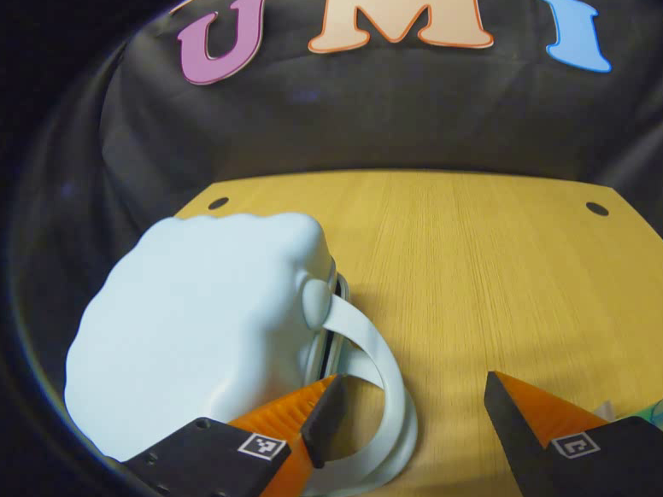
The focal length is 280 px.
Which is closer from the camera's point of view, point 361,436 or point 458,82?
point 361,436

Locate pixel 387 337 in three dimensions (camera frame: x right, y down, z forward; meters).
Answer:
(0.054, 0.105, 0.266)

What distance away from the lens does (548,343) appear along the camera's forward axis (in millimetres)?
199

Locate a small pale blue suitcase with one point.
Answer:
(194,330)

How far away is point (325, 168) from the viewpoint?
0.626m

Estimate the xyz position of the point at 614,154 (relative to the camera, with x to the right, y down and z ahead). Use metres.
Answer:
(0.620, -0.283, 0.340)

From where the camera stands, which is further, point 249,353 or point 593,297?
point 593,297

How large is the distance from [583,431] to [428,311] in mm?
236

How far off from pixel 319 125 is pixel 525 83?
43.8cm

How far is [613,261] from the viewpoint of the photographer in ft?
0.795

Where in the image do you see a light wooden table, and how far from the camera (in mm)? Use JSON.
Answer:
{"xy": [484, 279], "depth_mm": 292}

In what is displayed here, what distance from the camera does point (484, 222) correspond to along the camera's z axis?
381 millimetres

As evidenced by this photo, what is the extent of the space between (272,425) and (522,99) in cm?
63.2

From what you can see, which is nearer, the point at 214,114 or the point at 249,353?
the point at 249,353

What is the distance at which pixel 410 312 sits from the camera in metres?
0.285

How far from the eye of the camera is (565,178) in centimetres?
44.3

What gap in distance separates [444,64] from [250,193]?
1.723 feet

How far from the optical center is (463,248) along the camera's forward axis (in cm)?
34.3

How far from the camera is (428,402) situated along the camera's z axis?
0.196m
